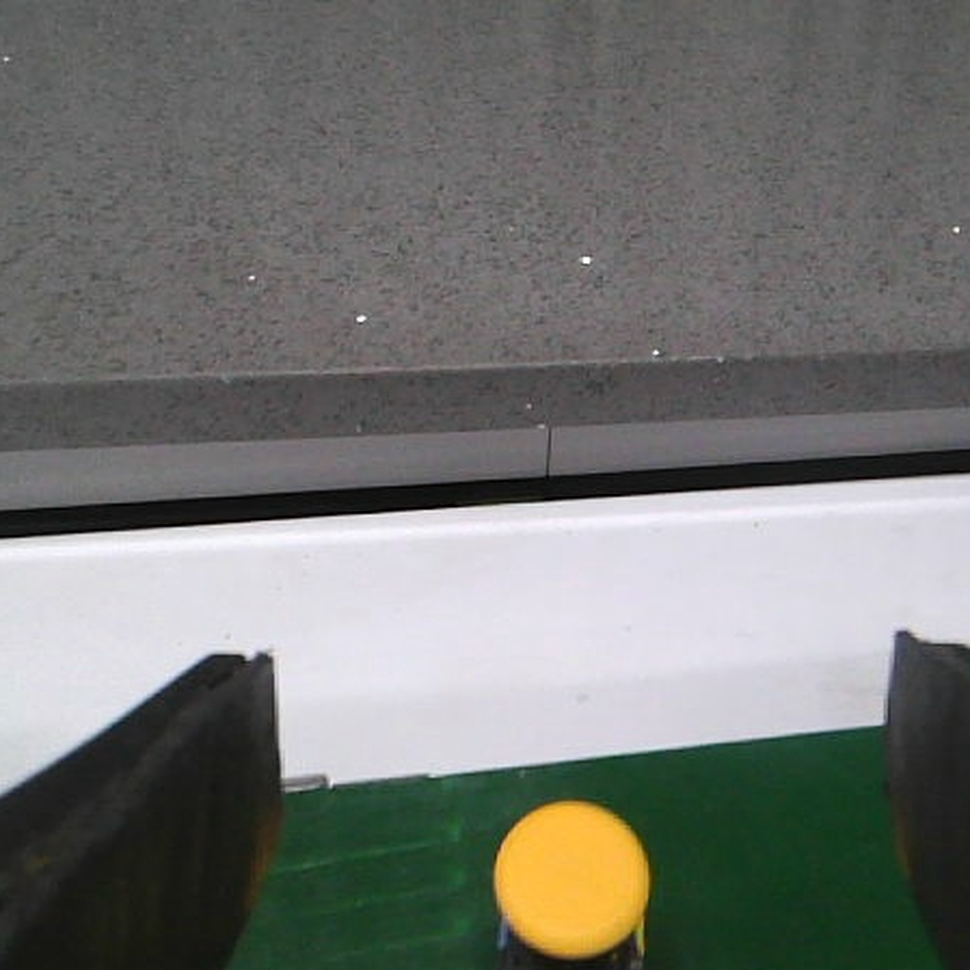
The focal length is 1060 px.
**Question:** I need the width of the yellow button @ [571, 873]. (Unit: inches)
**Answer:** 1.5 in

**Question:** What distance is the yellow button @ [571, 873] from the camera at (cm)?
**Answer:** 26.6 cm

